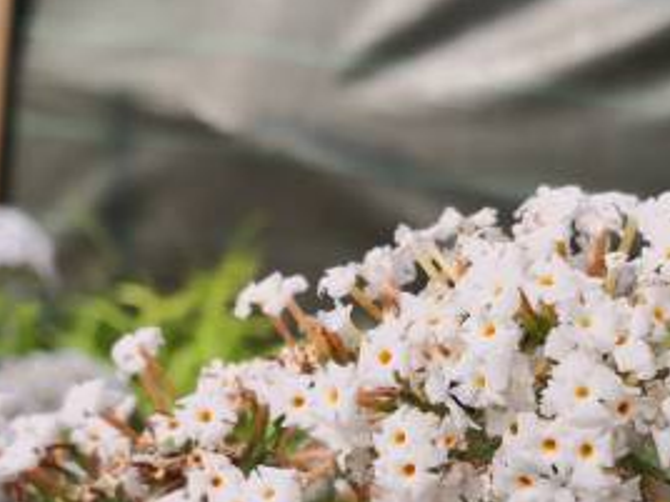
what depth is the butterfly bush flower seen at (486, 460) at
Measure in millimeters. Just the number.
305
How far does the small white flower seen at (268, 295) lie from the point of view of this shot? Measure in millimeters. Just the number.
323
